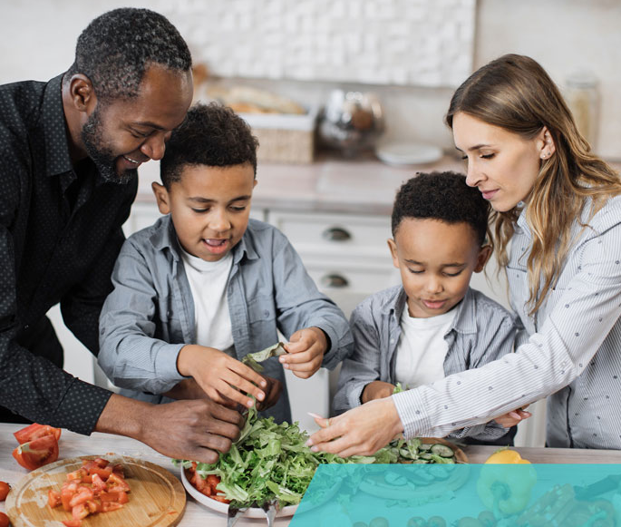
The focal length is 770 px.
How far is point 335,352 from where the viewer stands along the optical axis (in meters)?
1.56

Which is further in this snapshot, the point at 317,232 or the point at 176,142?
the point at 317,232

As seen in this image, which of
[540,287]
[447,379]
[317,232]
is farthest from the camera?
[317,232]

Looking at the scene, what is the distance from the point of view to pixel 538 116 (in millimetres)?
1451

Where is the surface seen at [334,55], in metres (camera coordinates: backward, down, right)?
(-3.25, -0.88, 0.10)

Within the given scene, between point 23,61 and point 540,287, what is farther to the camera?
point 23,61

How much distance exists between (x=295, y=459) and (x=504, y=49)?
243 cm

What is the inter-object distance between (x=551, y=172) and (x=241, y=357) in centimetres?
75

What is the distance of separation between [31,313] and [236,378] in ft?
1.87

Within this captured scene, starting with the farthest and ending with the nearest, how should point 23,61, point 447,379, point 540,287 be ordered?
1. point 23,61
2. point 540,287
3. point 447,379

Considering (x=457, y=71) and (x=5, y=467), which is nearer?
(x=5, y=467)

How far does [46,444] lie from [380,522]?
63 centimetres

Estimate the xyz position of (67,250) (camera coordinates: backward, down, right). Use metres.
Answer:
(-1.62, -0.03, -0.51)

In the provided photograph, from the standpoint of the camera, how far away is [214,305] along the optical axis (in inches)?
65.7

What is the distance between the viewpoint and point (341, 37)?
127 inches

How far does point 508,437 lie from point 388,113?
2.02 m

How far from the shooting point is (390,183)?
2.98 m

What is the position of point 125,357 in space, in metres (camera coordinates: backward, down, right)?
(-1.46, 0.18, -0.35)

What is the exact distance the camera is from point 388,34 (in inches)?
127

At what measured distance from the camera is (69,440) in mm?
1481

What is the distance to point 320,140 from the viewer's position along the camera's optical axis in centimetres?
335

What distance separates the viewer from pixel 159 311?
5.38 feet

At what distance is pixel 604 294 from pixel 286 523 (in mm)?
685
